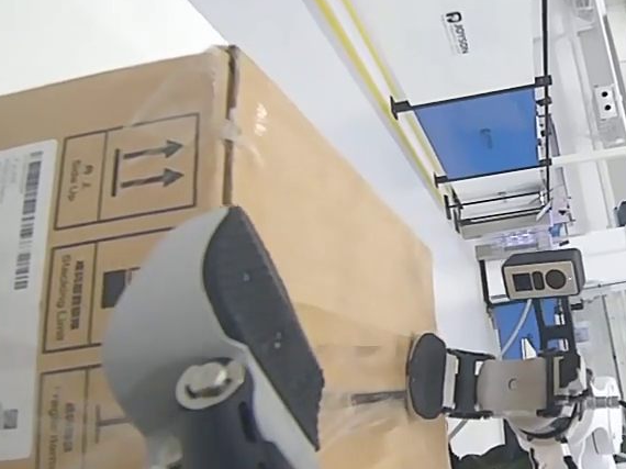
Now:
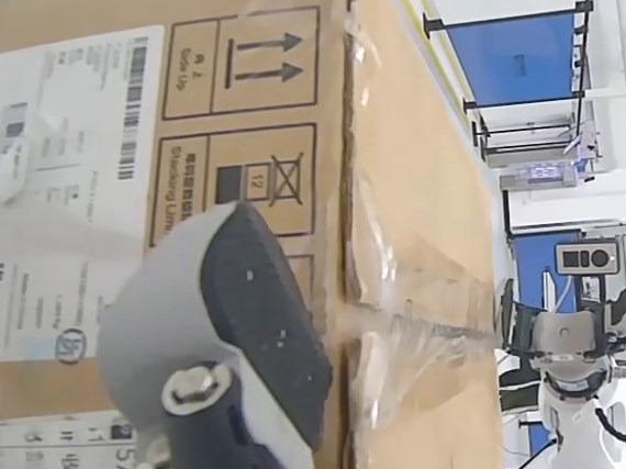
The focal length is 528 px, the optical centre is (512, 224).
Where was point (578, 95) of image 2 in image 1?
[545, 162]
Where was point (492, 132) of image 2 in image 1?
[465, 204]
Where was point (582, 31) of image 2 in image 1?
[544, 102]
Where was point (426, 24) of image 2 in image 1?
[394, 106]
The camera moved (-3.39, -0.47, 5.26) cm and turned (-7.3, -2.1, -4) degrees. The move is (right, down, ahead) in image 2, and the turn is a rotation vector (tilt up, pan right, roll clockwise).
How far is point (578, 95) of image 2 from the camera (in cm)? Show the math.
Same point in image 1: (545, 162)
Lens distortion: small
Without the rotation = (545, 162) rotated by (7.3, 2.1, 4) degrees = (572, 95)
Disparity in x = 572 - 578 = -6 px, too small to triangulate
Depth by eye: about 447.9 cm
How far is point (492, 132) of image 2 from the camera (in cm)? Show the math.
Same point in image 1: (465, 204)
Lens distortion: small
Without the rotation = (465, 204) rotated by (7.3, 2.1, 4) degrees = (488, 134)
Disparity in x = 488 - 492 = -4 px, too small to triangulate
Depth by eye: about 539.0 cm
